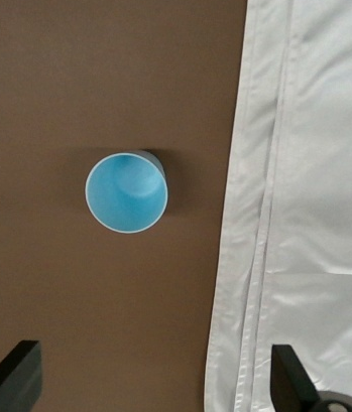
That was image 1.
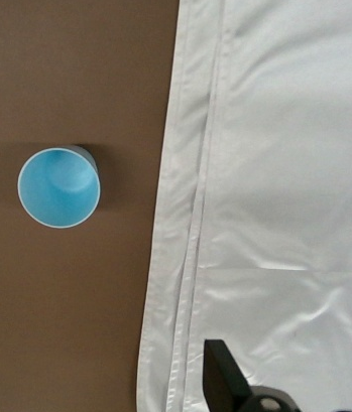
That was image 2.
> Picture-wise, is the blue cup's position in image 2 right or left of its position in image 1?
Left.
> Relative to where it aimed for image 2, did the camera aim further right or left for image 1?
Left.
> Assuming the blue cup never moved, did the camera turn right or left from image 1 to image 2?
Right.
